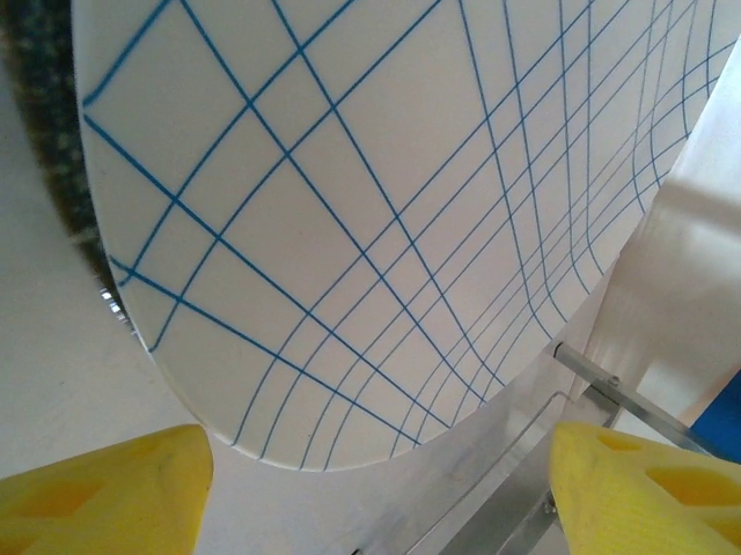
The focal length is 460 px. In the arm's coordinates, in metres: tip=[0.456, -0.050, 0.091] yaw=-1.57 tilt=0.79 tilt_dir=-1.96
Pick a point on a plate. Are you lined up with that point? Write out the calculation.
Plate: at (383, 197)
Going straight down, the gripper lands at: (280, 350)
Gap right in the picture ≈ 0.039 m
Gap up in the picture ≈ 0.026 m
Picture right, in the arm's axes = (cos(yaw), sin(yaw)) = (cos(-1.57), sin(-1.57)) = (0.001, -1.000)
Picture up, in the arm's axes = (-sin(yaw), cos(yaw)) = (1.000, 0.001)
Move = gap right × picture right + gap up × picture up = 0.039 × (0.001, -1.000) + 0.026 × (1.000, 0.001) = (0.026, -0.039) m
Goal = tip + move = (0.456, -0.050) + (0.026, -0.039) = (0.482, -0.089) m
Distance to move = √(0.026² + (-0.039)²) = 0.047 m
Lined up (within 0.02 m)? 0.047 ≥ 0.02, so no
